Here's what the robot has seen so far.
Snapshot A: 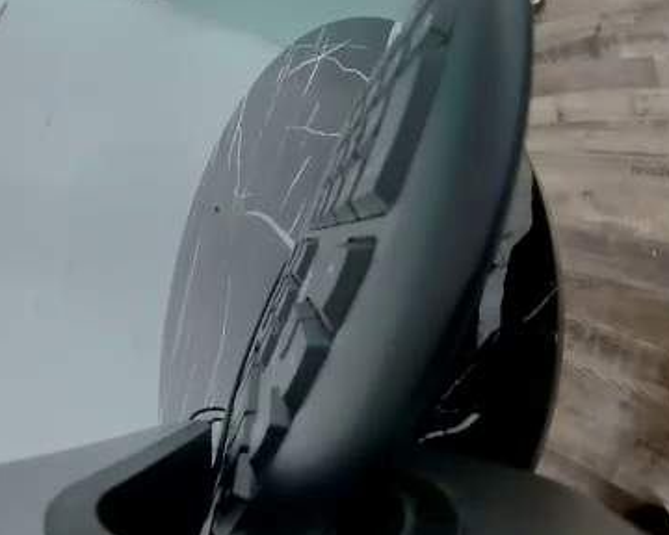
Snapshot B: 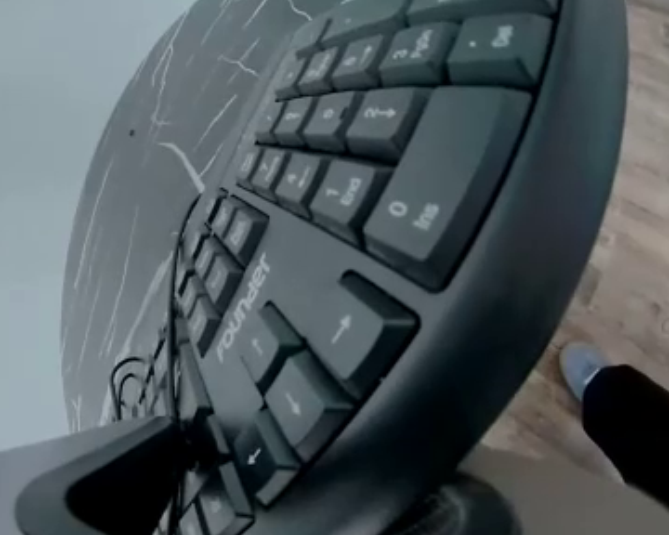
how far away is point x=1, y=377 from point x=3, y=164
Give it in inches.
26 in.
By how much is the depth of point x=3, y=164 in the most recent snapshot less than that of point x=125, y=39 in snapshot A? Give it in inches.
6 in.
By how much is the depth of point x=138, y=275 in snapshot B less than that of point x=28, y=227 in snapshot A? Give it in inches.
8 in.
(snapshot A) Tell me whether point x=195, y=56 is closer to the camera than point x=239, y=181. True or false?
False.
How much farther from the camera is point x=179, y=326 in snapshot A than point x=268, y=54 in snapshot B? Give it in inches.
13 in.
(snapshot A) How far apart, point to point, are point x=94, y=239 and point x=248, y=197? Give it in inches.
21 in.
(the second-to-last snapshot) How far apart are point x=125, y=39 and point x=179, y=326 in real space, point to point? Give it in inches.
30 in.
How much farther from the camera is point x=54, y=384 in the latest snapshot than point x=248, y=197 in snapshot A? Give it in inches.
10 in.
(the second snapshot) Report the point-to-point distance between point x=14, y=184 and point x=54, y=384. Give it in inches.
26 in.
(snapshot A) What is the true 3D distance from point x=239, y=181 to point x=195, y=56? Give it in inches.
22 in.
